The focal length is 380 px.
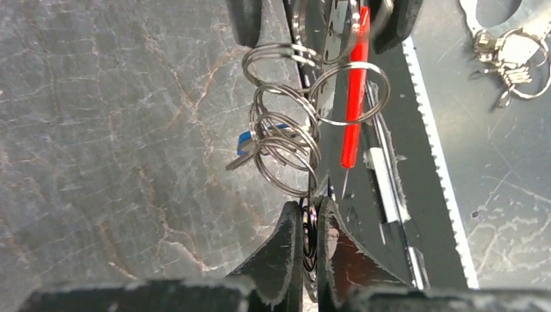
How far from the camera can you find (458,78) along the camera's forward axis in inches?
15.28

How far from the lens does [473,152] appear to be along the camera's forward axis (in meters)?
0.371

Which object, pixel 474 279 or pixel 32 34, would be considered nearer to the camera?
pixel 32 34

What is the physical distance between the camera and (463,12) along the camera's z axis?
412 mm

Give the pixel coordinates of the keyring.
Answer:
(283, 139)

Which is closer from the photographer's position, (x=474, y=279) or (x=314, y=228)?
(x=314, y=228)

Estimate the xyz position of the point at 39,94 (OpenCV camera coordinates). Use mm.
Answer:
(-167, -44, 291)

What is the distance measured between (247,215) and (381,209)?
12.1 cm

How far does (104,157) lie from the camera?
0.290 meters

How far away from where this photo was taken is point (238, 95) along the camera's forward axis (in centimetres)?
32.7

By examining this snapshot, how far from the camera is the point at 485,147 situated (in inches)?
14.79

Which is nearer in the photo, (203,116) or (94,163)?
(94,163)

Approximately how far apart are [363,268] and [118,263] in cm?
23.8

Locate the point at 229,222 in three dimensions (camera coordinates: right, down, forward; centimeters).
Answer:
(-3.5, 5.2, 30.1)

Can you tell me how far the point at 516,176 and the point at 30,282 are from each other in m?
0.434

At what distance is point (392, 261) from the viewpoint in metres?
0.324

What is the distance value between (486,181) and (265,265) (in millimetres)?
354

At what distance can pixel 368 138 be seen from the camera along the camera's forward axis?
34.7 cm
